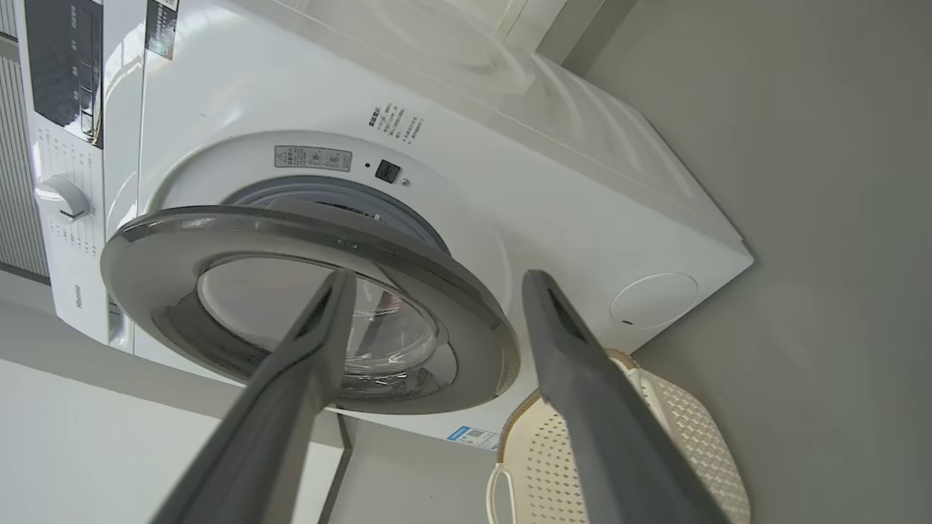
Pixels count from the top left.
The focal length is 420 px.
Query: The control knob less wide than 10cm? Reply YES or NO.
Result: YES
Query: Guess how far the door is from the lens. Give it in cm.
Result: 40.6
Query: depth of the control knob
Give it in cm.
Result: 46.1
